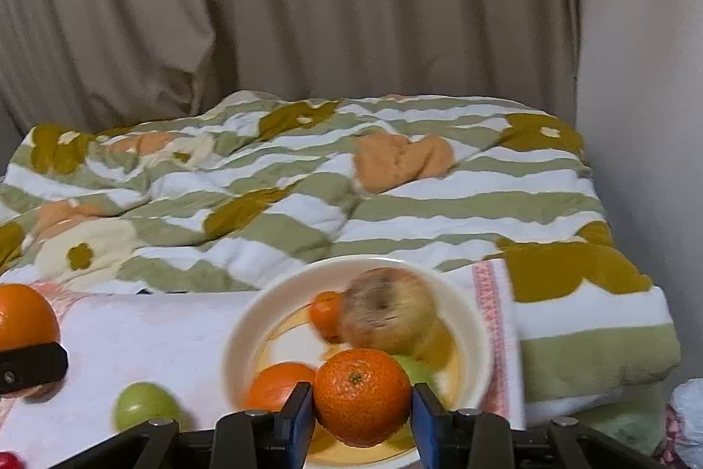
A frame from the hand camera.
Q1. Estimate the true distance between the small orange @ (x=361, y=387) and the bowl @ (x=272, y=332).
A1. 25 cm

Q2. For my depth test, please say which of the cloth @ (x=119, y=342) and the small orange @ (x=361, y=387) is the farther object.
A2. the cloth

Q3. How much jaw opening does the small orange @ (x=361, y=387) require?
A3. 3 cm

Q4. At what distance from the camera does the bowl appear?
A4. 36 cm

